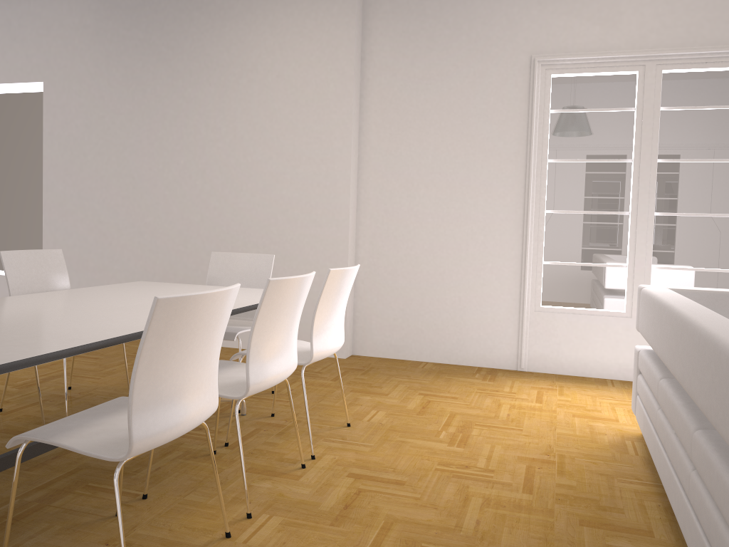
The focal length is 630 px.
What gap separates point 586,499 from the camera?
8.85 feet

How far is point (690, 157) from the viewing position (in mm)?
4748

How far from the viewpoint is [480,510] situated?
256cm

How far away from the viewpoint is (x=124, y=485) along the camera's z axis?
270 centimetres

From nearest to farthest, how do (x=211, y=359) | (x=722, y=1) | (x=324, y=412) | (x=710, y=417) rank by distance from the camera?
1. (x=710, y=417)
2. (x=211, y=359)
3. (x=324, y=412)
4. (x=722, y=1)

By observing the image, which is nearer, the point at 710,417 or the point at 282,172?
the point at 710,417

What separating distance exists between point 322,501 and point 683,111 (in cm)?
396

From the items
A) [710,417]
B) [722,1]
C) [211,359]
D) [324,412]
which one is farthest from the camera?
[722,1]

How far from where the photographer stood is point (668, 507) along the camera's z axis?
2644 millimetres

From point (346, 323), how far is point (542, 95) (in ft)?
8.02

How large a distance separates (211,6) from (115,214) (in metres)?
2.12

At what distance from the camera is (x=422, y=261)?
534 cm

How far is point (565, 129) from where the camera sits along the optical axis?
197 inches

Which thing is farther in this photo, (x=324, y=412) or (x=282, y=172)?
(x=282, y=172)

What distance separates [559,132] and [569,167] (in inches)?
11.2

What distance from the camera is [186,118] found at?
5.75 m

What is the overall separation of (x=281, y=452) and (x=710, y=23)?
14.0 feet

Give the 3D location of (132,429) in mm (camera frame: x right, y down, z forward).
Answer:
(-654, 477, 1783)

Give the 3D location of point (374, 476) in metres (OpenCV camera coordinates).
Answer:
(0.05, 0.99, 2.87)

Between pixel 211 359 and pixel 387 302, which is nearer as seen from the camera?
pixel 211 359

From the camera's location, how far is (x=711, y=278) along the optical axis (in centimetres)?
474

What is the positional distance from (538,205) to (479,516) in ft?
10.0

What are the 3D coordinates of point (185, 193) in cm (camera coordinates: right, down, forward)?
(-164, -61, 578)
